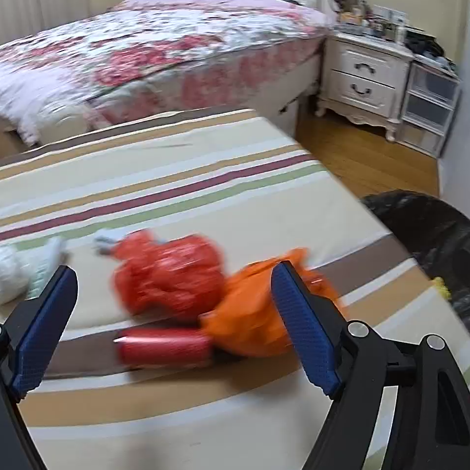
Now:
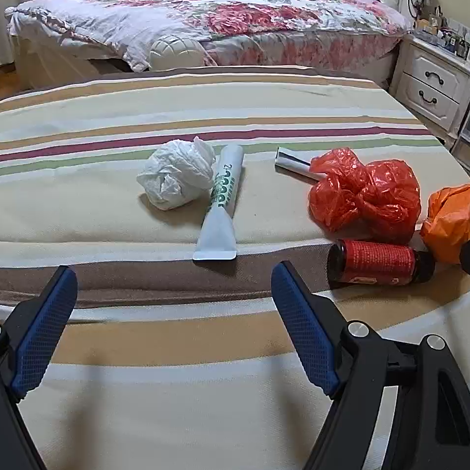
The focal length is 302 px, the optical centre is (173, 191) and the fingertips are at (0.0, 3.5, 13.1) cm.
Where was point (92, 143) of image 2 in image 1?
out of view
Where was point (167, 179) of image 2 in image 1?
out of view
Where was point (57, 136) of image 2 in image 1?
out of view
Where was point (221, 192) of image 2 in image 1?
[35, 287]
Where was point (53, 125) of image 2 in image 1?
out of view
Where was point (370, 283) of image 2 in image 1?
[160, 368]
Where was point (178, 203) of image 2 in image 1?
[7, 299]
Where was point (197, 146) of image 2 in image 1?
[6, 253]
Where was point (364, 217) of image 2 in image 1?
[154, 303]
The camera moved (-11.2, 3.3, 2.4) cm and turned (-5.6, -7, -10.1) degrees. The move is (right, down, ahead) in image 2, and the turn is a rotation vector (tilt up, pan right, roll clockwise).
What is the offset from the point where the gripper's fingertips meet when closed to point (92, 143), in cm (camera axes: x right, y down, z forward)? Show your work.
Same point in image 1: out of view, so can't triangulate
Depth ~ 24.9 cm
Right of the camera ~ -6.9 cm
Down from the camera ~ -4.1 cm
Offset = (right, down, depth) - fingertips = (-6.9, -4.1, 24.9) - (0.0, 3.5, 13.1) = (-6.9, -7.6, 11.8) cm
Would closing now pinch that exact spot? no
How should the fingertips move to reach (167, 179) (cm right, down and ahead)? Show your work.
Same point in image 1: out of view, so can't triangulate
Depth ~ 17.6 cm
Right of the camera = (x - centre x) * depth / focal length = (167 - 173) * 17.6 / 302 = -0.3 cm
Down from the camera = (y - centre y) * depth / focal length = (179 - 191) * 17.6 / 302 = -0.7 cm
Offset = (right, down, depth) - fingertips = (-0.3, -0.7, 17.6) - (0.0, 3.5, 13.1) = (-0.3, -4.2, 4.5) cm
Would closing now pinch that exact spot? no
